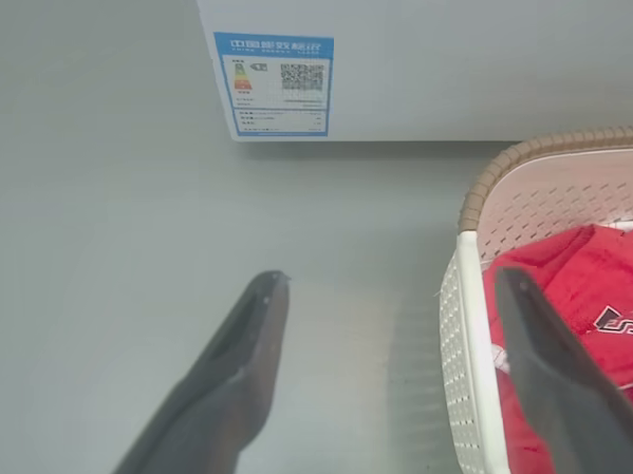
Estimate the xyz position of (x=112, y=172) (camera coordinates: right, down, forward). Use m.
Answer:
(-0.157, -0.050, 0.437)

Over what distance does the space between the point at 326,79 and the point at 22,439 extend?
0.31 m

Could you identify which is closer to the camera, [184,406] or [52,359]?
[184,406]

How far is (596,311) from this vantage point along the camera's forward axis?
1.097ft

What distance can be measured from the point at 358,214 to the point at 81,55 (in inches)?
10.68

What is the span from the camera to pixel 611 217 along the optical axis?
1.202 ft

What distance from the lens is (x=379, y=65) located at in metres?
0.33

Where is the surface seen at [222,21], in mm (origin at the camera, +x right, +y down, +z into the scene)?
(-51, -119, 302)

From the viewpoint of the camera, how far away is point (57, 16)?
489 mm

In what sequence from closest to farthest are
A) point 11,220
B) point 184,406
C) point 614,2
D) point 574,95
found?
point 184,406, point 614,2, point 574,95, point 11,220

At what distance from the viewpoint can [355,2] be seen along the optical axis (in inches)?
11.06

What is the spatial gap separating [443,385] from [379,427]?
55 millimetres

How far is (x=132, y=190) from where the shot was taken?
1.415 ft

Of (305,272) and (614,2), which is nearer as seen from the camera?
(614,2)

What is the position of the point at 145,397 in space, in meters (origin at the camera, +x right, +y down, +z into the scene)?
(-0.116, 0.111, 0.377)

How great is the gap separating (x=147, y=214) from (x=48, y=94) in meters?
0.14

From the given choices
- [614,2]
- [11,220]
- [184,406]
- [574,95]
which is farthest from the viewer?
[11,220]

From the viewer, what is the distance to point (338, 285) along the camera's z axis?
0.40 metres

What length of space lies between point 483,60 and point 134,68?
0.30m

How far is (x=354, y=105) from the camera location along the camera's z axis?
377mm

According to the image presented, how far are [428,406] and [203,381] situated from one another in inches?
12.65

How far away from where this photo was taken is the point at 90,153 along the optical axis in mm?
443

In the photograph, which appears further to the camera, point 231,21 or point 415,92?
point 415,92
